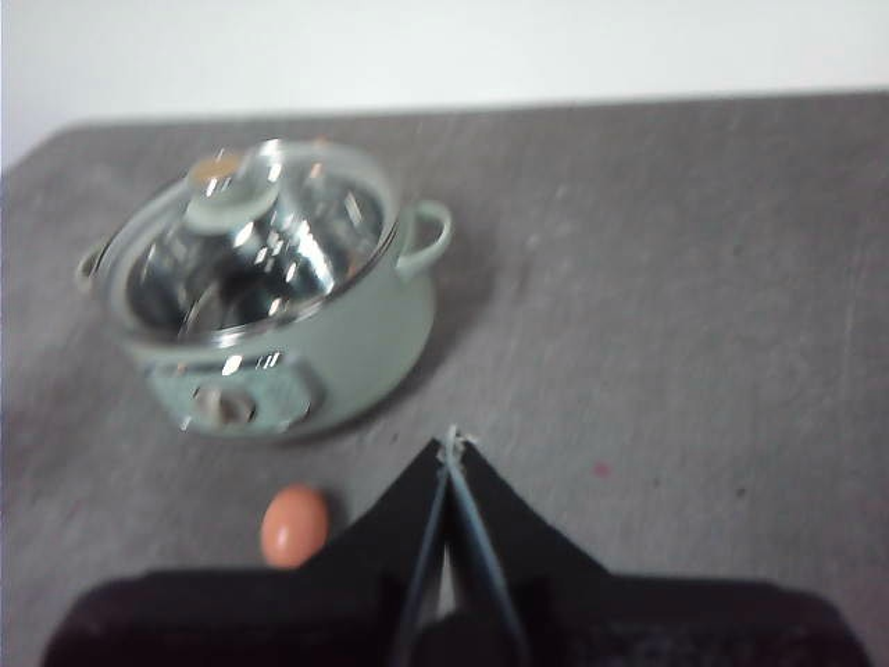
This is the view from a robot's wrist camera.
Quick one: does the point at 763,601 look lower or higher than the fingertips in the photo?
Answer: lower
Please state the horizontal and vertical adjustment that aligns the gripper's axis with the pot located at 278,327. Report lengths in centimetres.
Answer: 11.4 to the left, then 7.1 down
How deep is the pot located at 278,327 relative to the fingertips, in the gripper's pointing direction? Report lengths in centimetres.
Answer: 26.3
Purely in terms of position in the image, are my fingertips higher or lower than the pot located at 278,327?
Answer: lower
